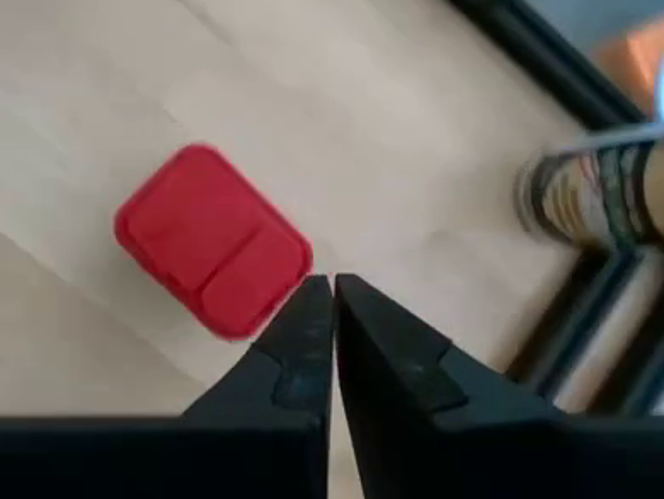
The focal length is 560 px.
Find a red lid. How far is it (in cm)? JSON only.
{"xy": [201, 230], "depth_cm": 19.4}
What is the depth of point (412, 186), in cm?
29.6
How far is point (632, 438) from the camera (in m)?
0.034
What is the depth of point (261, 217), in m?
0.199
